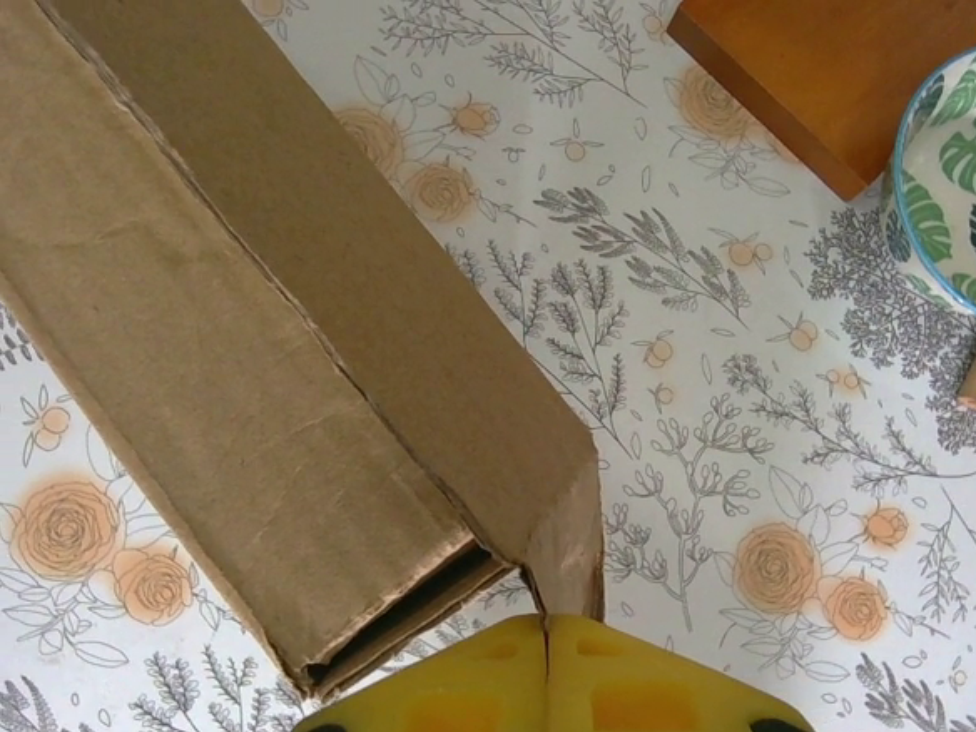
If the hand sits mid-frame, which side of it, right or left, has more room to spare because of the cardboard at (316,400)?
[a] left
[b] right
Answer: [b]
To push the box at (828,71) aside, should the gripper travel along the left or right part of the frame?
[a] right
[b] left
Answer: [a]
